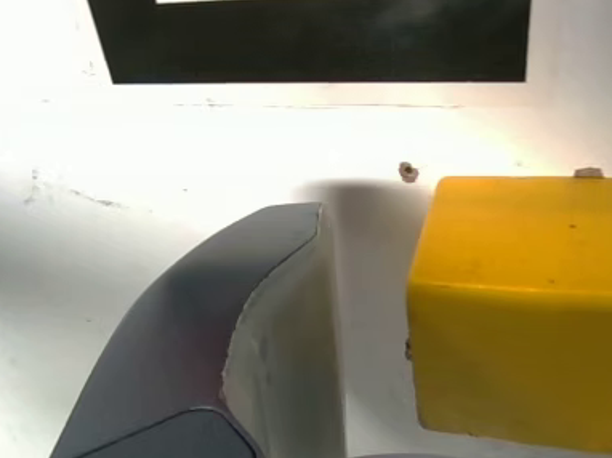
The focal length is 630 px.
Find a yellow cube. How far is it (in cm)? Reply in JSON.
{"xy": [526, 289], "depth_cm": 10.7}
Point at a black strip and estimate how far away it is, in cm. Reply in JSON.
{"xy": [459, 32], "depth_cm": 12.4}
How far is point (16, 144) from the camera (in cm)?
17.7
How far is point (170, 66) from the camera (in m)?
0.15
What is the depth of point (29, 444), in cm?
28.3
